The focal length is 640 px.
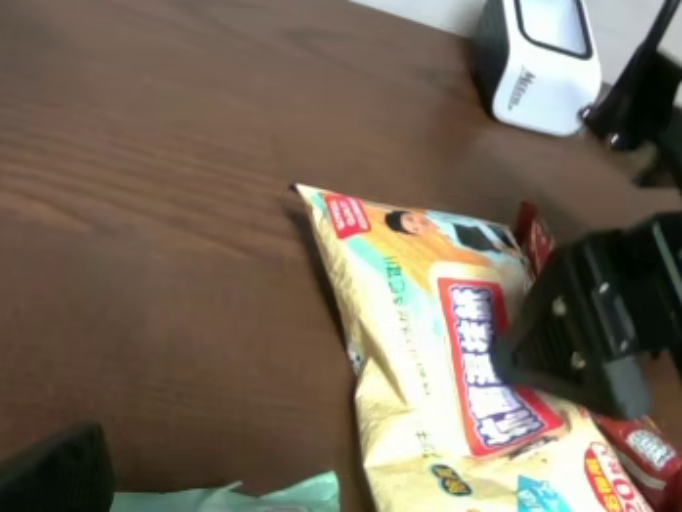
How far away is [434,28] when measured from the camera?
585 millimetres

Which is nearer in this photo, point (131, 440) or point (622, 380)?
point (622, 380)

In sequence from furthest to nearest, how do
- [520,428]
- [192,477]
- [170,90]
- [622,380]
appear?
1. [170,90]
2. [520,428]
3. [192,477]
4. [622,380]

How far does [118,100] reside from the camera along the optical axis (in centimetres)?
36.9

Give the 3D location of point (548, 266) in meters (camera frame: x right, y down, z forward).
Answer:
(0.081, 0.004, 0.242)

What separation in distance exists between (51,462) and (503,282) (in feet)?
0.785

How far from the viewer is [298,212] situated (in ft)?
1.153

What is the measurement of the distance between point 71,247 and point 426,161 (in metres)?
0.229

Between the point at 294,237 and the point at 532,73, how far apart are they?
0.807ft

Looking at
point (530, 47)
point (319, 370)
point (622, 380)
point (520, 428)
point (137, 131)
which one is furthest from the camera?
point (530, 47)

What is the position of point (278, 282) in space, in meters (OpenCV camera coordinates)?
(-0.029, 0.012, 0.312)

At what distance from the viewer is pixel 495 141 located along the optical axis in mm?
475

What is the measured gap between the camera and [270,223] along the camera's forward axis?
33.8 cm

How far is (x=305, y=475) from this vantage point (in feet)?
0.817

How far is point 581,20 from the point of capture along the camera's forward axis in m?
0.497

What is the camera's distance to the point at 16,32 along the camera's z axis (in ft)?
1.257

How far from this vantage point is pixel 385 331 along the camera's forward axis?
0.262 metres

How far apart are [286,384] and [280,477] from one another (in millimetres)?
41

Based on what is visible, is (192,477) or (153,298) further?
(153,298)

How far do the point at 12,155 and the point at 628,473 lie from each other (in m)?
0.316

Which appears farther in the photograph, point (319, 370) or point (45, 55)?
point (45, 55)

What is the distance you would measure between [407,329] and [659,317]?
0.099m

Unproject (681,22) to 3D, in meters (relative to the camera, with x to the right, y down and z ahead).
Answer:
(0.336, -0.231, 0.585)
